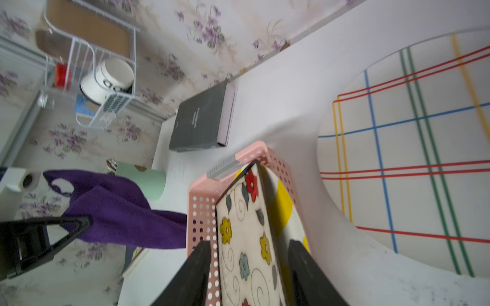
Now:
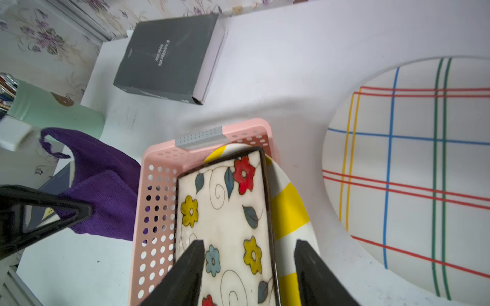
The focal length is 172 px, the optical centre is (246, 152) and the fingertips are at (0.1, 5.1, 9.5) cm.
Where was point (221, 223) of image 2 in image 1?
[245, 231]
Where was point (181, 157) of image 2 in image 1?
[215, 187]
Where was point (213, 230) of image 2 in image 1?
[241, 240]
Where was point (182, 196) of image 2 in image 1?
[220, 219]
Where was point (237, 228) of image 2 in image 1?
[255, 230]
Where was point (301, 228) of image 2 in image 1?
[292, 216]
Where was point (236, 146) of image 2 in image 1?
[246, 166]
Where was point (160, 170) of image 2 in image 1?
[201, 200]
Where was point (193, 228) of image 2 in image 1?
[229, 243]
